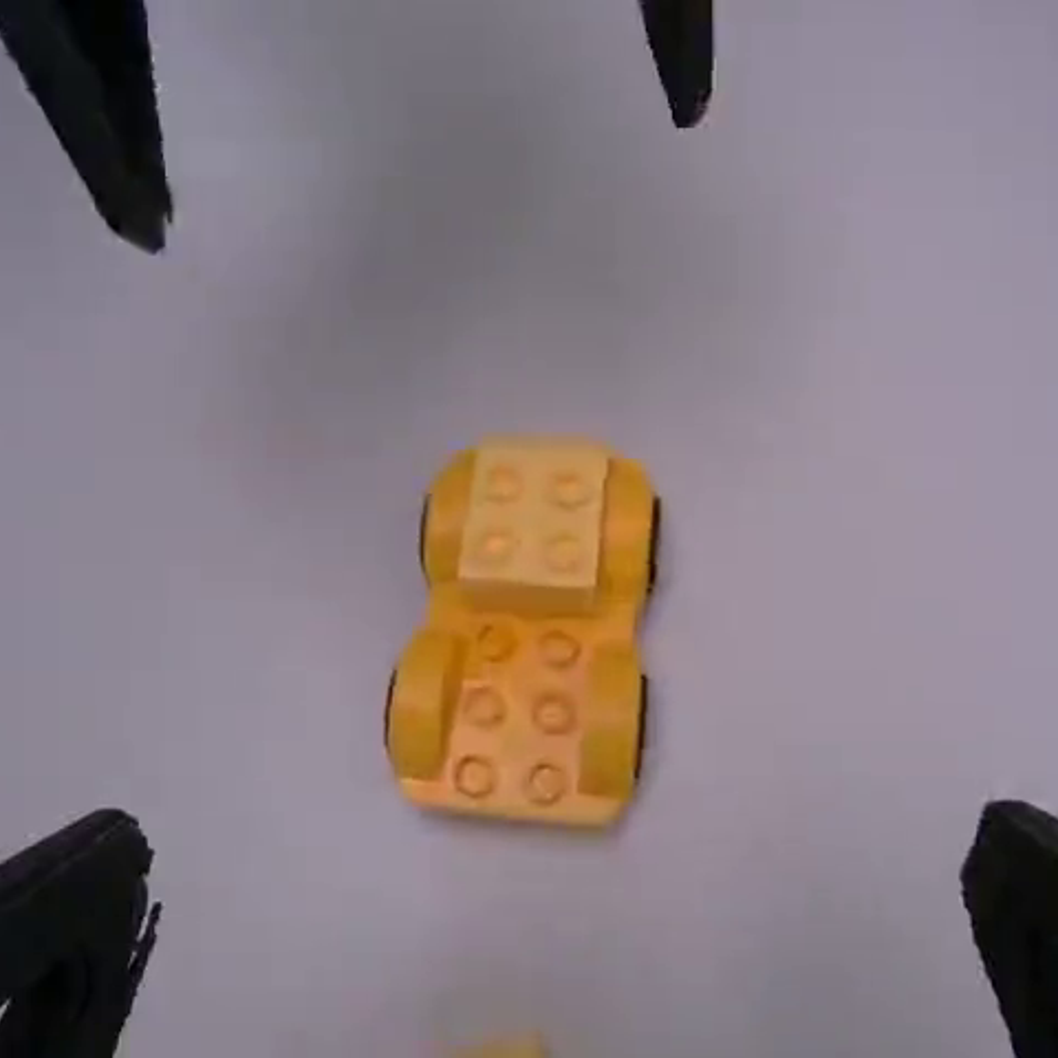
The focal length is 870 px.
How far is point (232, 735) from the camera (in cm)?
22.5
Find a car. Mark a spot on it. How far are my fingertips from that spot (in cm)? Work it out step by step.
Where the fingertips would meet: at (562, 856), depth ≈ 9.5 cm
Car: at (521, 686), depth ≈ 20.1 cm
Forward = object depth - fingertip depth = 20.1 - 9.5 = 10.6 cm
Right of the fingertips ≈ -0.9 cm
Down from the fingertips ≈ -0.1 cm
Distance = √(forward² + right² + down²) = √(10.6² + (-0.9)² + (-0.1)²) = 10.6 cm
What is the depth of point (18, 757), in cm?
22.3
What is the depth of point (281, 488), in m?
0.256
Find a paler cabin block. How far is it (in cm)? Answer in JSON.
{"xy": [534, 519], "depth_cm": 20.2}
